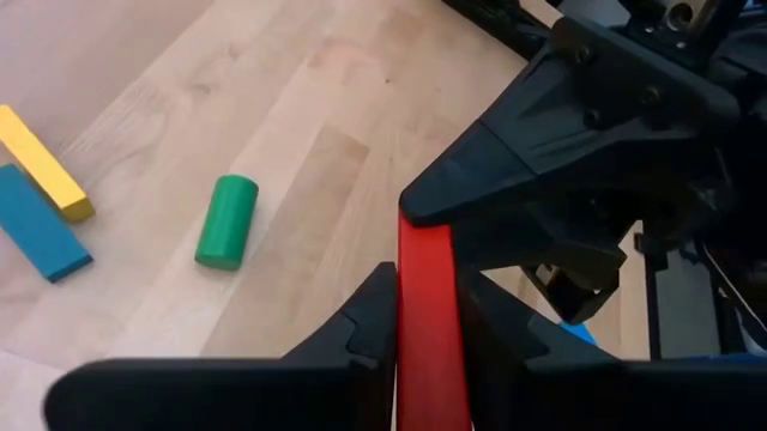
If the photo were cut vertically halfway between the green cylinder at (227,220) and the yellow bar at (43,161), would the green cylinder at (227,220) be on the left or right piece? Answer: right
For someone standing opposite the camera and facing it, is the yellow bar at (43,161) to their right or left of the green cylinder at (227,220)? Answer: right
